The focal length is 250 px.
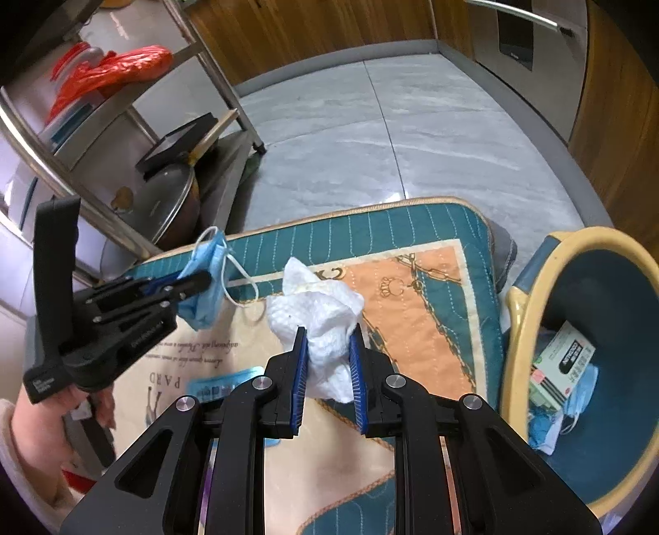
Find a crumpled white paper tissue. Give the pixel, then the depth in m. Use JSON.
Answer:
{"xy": [317, 313], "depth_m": 0.124}

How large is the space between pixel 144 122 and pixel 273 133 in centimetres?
50.1

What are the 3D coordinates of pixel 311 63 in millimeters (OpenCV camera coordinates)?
(-99, -1151, 1050)

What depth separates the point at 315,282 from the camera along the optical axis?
0.498ft

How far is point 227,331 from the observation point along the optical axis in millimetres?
229

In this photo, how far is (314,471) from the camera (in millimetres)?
150

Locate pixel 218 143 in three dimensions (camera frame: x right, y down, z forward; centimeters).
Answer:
(-36.4, -42.2, 69.4)

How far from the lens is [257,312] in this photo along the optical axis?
228 millimetres

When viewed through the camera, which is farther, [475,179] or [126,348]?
[475,179]

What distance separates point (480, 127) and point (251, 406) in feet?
2.740

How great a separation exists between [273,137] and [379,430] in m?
0.954

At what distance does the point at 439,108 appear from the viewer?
653 millimetres

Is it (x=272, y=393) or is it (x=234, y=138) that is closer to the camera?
(x=272, y=393)

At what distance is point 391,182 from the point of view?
0.556 m

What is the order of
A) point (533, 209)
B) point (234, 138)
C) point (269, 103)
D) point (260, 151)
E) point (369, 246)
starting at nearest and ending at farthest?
point (369, 246), point (533, 209), point (234, 138), point (260, 151), point (269, 103)

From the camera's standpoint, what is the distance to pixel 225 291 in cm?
21.9

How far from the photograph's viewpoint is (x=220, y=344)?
0.740 ft

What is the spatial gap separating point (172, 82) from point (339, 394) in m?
1.248

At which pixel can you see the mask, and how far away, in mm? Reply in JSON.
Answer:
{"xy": [206, 264], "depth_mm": 209}

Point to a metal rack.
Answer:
[141, 87]
